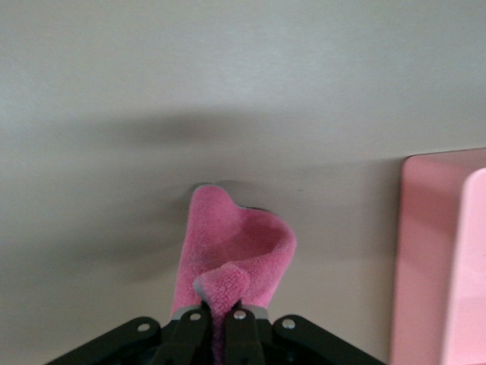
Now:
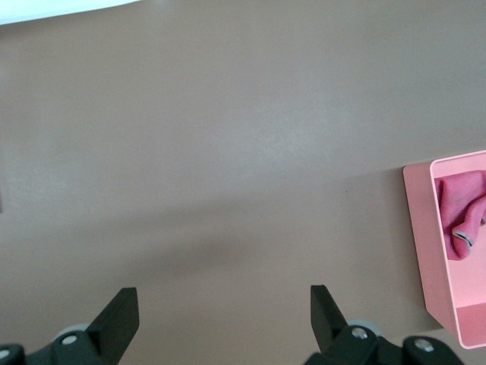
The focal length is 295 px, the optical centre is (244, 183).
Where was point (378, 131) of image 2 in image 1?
[374, 87]
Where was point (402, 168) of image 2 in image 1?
[403, 159]
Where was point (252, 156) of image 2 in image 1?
[129, 111]
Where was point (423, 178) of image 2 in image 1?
[441, 195]
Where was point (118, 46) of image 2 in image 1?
out of view
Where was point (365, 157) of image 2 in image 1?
[342, 133]
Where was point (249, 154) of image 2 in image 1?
[123, 107]
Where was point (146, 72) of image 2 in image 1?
out of view
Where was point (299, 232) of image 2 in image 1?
hidden
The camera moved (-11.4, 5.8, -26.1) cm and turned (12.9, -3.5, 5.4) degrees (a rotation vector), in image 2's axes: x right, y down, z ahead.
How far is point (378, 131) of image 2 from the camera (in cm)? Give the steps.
Same point in image 1: (374, 87)
Lens distortion: small
With the camera's turn undone = (374, 87) rotated by (-12.9, 3.5, -5.4) degrees = (382, 143)
Parallax in y = 143 − 131 = 12 px
Pixels from centre = 143 − 183 = -40 px
Depth = (focal length × move down − pixels from centre × move ahead) ÷ parallax = (295 × 5.8 − (-40) × (-26.1)) ÷ 12 = (1711 − 1044) ÷ 12 = 667 ÷ 12 = 55.6 cm
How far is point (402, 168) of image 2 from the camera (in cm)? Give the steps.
Same point in image 1: (403, 159)
Lens distortion: small
With the camera's turn undone = (403, 159) rotated by (-12.9, 3.5, -5.4) degrees = (427, 210)
Parallax in y = 210 − 168 = 42 px
Pixels from centre = 210 − 183 = 27 px
Depth = (focal length × move down − pixels from centre × move ahead) ÷ parallax = (295 × 5.8 − 27 × (-26.1)) ÷ 42 = (1711 − (-704.7)) ÷ 42 = 2415.7 ÷ 42 = 57.5 cm
